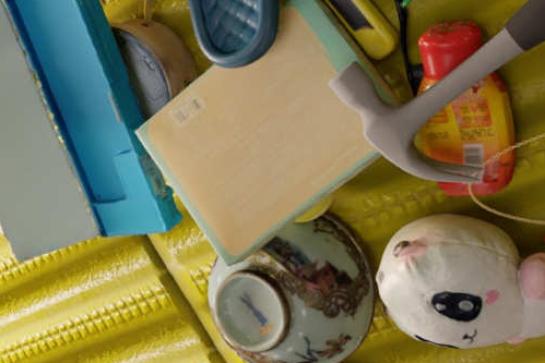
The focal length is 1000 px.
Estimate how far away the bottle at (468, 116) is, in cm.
77.8
